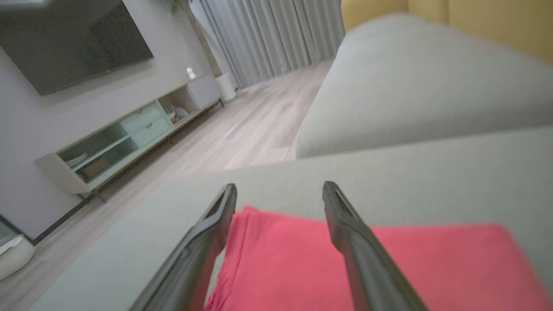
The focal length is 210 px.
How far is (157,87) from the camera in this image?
2.48 m

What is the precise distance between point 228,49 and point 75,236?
134.78 inches

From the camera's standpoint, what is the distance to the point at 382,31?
1.27m

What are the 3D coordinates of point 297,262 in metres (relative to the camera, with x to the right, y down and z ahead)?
(0.015, 0.065, 0.154)

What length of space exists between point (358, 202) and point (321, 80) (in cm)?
236.3

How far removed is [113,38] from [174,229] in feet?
8.70

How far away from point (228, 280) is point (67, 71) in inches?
96.39

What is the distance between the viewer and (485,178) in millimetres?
197

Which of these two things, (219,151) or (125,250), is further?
(219,151)

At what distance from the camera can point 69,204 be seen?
68.95 inches

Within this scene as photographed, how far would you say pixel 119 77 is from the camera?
211.6 centimetres

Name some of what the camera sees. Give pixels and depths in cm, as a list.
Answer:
- red garment (293, 259): 15.6 cm

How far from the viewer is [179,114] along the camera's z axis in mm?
2564

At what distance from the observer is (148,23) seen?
246.9 cm

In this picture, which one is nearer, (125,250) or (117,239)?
(125,250)

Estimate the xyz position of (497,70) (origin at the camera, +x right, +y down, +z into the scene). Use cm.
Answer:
(44.7, -20.8, 40.6)

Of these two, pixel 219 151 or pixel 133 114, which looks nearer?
pixel 219 151

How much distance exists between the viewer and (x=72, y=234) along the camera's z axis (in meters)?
1.48
